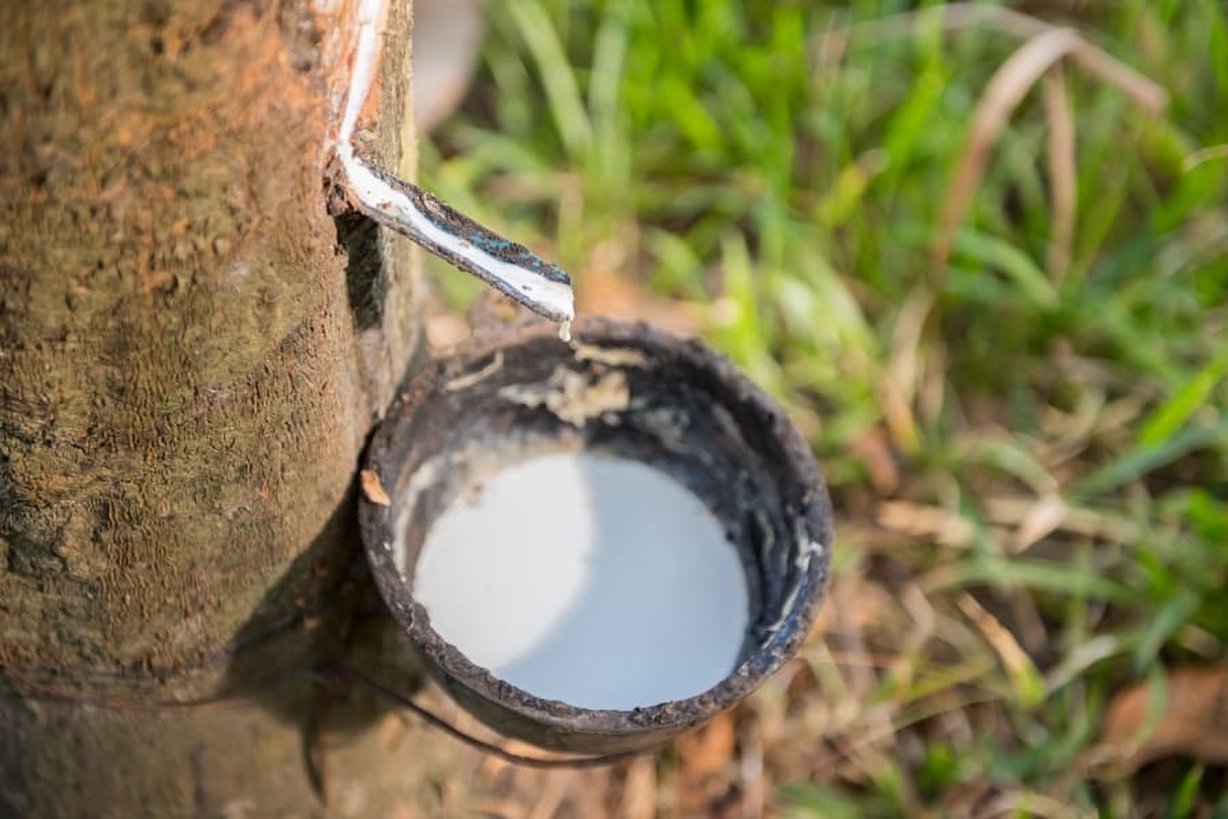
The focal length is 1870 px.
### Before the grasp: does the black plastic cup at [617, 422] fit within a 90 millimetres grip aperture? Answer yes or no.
No

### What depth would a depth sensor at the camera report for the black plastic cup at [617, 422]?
581 millimetres

